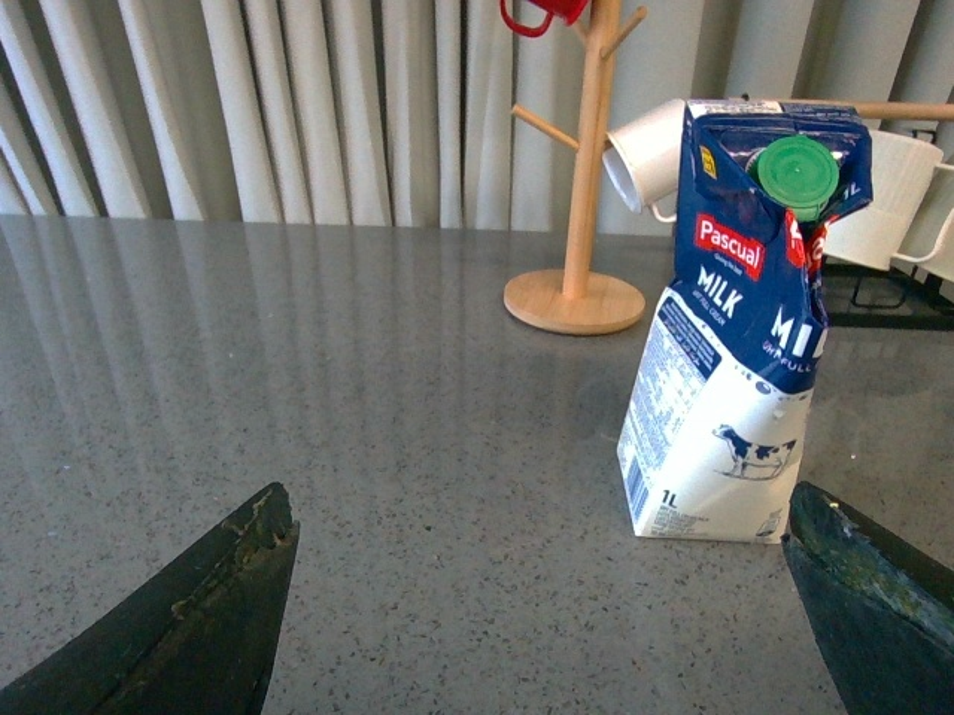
Give me the range from the camera to the green cap at (796, 170). (Unit: millimetres)
Answer: Around 219 millimeters.
Could a parallel gripper set to 70 millimeters close around the green cap at (796, 170)?
Answer: Yes.
Tell me how far into the scene the small white cup at (641, 163) sits, measured from the camera. (Unit: millimetres)
Answer: Around 452 millimeters.
